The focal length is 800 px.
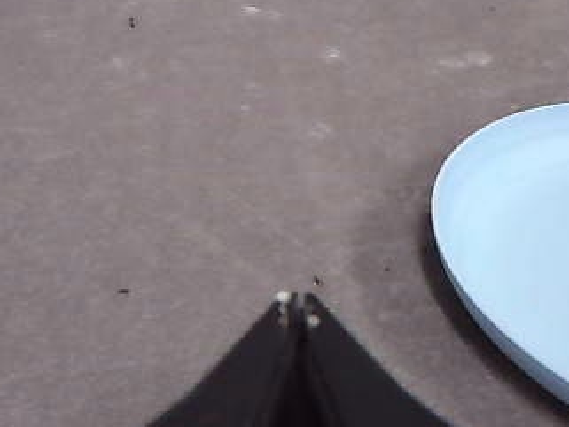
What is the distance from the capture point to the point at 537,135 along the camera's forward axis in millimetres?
365

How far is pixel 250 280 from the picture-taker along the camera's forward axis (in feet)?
1.024

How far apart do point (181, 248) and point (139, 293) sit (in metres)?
0.030

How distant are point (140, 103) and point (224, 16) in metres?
0.123

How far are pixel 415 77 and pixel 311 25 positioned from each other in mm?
90

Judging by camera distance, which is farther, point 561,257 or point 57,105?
point 57,105

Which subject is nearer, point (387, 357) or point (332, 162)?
point (387, 357)

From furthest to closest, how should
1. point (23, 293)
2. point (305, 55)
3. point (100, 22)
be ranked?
1. point (100, 22)
2. point (305, 55)
3. point (23, 293)

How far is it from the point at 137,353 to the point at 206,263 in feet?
0.169

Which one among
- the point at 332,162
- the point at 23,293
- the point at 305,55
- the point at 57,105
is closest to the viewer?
the point at 23,293

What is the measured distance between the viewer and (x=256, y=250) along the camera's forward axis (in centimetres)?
32.7

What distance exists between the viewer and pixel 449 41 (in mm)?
491

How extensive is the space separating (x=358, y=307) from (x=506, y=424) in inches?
2.64

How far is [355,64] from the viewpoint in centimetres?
46.2

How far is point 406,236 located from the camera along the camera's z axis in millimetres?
336

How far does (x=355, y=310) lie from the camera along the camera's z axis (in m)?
0.301

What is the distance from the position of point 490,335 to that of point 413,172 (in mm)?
121

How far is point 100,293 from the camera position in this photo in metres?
0.306

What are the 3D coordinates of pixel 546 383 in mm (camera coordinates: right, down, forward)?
(82, 53, 254)

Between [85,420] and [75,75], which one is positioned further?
[75,75]

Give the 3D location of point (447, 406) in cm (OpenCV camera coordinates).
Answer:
(5.3, 6.3, 26.6)

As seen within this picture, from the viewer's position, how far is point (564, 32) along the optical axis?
1.653ft

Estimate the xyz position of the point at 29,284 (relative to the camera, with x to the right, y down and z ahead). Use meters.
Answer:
(-0.097, 0.027, 0.310)
